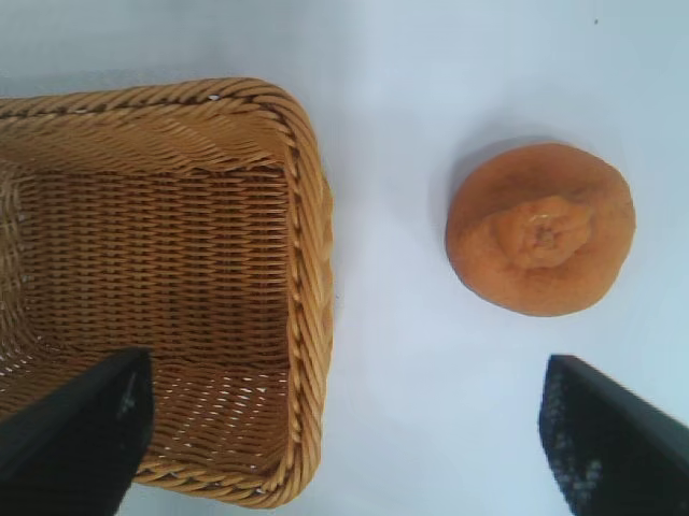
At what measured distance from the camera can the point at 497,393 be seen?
300mm

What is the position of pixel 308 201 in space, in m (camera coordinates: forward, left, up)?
(0.225, 0.016, 0.018)

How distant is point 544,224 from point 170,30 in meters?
0.25

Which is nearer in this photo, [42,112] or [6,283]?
[42,112]

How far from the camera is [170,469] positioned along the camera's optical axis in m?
0.26

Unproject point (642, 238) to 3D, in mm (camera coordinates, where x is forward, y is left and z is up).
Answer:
(276, -146, 3)

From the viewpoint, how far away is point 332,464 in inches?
12.95

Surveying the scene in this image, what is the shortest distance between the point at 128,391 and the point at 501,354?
0.23 m

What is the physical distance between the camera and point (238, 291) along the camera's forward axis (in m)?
0.33

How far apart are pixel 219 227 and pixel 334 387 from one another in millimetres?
119

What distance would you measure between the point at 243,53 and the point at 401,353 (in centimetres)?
19.9

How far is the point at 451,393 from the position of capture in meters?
0.31

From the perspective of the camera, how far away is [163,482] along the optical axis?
0.864 ft

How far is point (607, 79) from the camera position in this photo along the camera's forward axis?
0.908 ft

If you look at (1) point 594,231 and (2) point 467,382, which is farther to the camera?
(2) point 467,382

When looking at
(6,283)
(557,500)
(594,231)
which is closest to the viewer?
(594,231)

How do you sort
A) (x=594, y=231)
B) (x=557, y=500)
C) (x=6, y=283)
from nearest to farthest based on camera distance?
(x=594, y=231) → (x=557, y=500) → (x=6, y=283)

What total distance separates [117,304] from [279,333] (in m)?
0.12

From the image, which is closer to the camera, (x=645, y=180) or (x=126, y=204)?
(x=645, y=180)

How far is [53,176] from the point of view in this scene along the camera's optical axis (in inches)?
14.52

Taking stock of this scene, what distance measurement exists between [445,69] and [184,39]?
0.16 meters

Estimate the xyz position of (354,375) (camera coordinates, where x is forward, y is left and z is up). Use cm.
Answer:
(32.1, -0.4, -7.6)

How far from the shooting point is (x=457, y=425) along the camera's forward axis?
12.08 inches
